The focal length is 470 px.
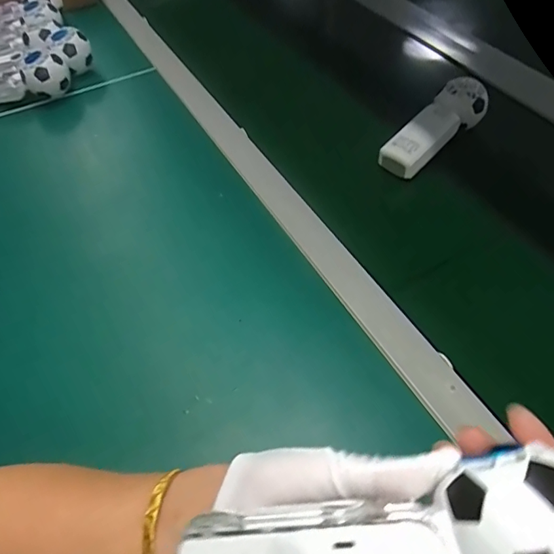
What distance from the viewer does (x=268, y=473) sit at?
23.3cm

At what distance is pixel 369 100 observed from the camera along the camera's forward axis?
180.2 cm

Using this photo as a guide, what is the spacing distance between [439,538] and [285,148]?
5.308ft

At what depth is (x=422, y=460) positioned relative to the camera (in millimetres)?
209

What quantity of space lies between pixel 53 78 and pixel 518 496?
2.326 ft

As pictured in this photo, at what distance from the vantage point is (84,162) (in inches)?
23.13

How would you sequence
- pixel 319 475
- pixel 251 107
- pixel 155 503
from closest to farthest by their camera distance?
1. pixel 319 475
2. pixel 155 503
3. pixel 251 107

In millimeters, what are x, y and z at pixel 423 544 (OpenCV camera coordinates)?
(58, 105, 184)

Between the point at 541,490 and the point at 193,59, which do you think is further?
the point at 193,59

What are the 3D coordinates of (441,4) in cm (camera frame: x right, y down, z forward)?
(44.3, -73.2, 126.1)

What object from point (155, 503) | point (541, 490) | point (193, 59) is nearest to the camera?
point (541, 490)

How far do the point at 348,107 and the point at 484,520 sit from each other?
179.2 cm

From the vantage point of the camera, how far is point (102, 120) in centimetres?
62.5

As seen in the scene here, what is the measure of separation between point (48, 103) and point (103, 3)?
13.63 inches

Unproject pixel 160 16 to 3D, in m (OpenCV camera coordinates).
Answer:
(-0.249, -0.555, 0.997)

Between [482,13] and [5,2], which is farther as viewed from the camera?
[482,13]

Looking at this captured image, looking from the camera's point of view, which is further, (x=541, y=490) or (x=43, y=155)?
(x=43, y=155)

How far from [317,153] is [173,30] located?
896mm

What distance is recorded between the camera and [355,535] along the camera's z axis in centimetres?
18.5

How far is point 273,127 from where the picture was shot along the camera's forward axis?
1.667 metres

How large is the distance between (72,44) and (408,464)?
71.0cm

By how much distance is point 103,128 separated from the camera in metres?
0.615

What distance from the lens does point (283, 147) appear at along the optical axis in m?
1.691
